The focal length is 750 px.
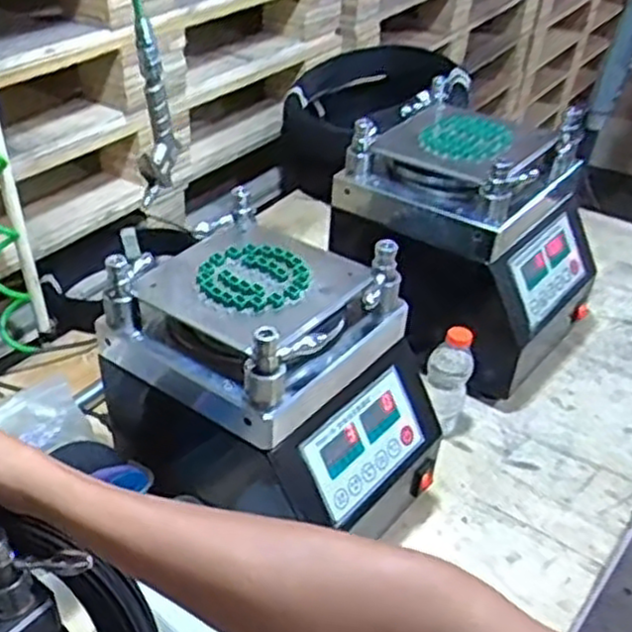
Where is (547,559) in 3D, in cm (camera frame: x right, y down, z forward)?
(24.1, 25.8, 80.8)

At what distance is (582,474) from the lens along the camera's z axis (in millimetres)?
915

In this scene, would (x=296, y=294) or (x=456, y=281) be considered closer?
(x=296, y=294)

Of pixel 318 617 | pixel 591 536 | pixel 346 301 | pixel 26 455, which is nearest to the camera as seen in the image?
pixel 318 617

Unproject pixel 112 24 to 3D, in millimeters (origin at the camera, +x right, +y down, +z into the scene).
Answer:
(-292, -409, 1098)

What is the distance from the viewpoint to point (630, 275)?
1.268 m

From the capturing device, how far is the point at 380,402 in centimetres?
75.2

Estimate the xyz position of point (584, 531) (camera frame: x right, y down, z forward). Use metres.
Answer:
(0.288, 0.237, 0.842)

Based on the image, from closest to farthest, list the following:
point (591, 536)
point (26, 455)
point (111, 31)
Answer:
point (26, 455) → point (591, 536) → point (111, 31)

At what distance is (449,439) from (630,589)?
3.402ft

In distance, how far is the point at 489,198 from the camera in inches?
34.83

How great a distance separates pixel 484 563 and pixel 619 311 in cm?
53.2

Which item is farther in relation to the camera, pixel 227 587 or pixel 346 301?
pixel 346 301

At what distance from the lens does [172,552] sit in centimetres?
35.7

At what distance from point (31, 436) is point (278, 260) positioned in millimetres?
308

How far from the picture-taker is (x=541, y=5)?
2.349m

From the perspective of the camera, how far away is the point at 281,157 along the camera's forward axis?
4.901 feet

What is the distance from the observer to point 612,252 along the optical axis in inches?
51.23

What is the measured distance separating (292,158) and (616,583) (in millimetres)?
1166

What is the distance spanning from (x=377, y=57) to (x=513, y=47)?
908mm

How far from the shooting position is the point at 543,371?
1.059 meters

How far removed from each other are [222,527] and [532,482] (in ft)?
2.009

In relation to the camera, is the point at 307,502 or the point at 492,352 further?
the point at 492,352
